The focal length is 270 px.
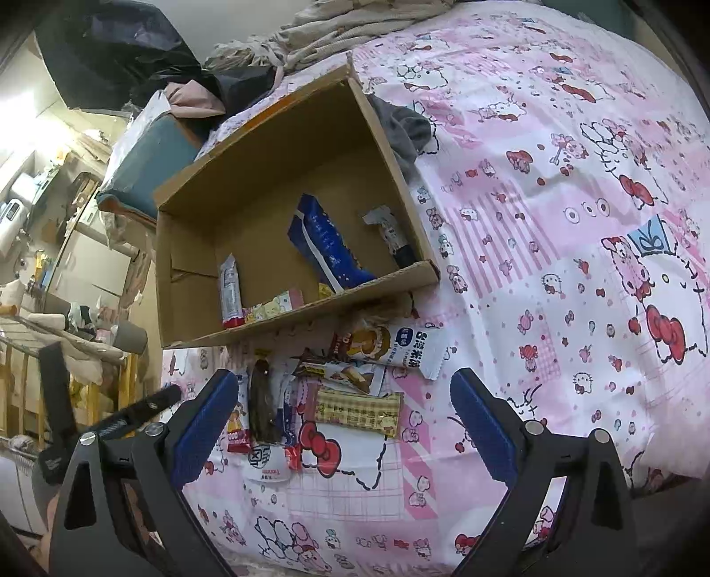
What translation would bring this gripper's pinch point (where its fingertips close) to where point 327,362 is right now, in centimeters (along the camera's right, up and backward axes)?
(-1.6, -2.4, -11.1)

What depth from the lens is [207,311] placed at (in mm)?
326

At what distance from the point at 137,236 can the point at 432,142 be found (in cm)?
98.5

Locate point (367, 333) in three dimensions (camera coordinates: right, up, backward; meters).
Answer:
(0.020, -0.033, -0.234)

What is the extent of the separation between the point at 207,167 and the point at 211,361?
24.7 cm

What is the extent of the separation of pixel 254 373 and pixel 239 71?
1.021 metres

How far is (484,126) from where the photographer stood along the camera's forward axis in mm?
250

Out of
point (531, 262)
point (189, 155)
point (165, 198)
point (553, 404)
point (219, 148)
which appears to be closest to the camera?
point (553, 404)

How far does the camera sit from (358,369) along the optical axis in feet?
0.750

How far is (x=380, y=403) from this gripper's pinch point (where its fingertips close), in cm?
9.6

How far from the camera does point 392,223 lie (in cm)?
24.9

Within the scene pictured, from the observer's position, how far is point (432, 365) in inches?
7.93

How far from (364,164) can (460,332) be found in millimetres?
201

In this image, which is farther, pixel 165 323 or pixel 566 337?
pixel 165 323

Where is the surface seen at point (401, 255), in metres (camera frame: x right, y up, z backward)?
(0.052, 0.036, -0.242)

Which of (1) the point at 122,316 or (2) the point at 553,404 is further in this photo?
(1) the point at 122,316

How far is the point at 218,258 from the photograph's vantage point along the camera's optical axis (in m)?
0.361

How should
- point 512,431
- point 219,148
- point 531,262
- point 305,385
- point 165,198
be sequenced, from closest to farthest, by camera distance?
point 512,431 → point 531,262 → point 305,385 → point 165,198 → point 219,148

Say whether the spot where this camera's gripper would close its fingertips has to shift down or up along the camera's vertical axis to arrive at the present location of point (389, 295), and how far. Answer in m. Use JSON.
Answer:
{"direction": "up", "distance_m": 0.037}

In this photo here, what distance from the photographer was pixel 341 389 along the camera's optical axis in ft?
0.769

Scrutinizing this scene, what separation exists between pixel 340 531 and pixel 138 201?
2.370 feet

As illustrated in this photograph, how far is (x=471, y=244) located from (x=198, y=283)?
32.4 centimetres

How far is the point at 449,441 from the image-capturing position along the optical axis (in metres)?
0.174

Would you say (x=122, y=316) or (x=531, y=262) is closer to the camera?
(x=531, y=262)

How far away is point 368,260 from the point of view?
26.2cm

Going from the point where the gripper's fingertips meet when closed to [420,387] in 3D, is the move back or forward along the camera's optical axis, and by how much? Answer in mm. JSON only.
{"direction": "forward", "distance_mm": 77}

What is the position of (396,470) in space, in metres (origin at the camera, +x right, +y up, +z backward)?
(0.042, -0.140, -0.183)
